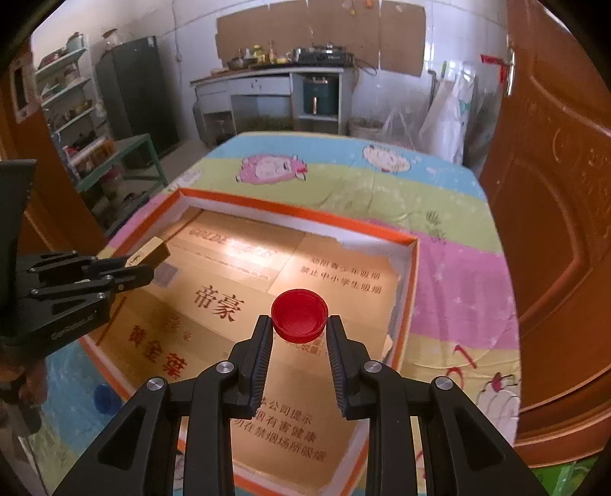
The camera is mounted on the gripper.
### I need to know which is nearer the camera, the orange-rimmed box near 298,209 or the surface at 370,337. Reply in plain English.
The surface at 370,337 is the nearer one.

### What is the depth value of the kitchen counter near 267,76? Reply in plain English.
It's about 1.201 meters away.

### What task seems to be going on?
Grippers seem to be picking up or placing small items over a shallow cardboard-lined tray on a table.

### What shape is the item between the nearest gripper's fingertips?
It is round, like a disc.

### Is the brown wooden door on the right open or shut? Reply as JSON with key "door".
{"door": "open"}

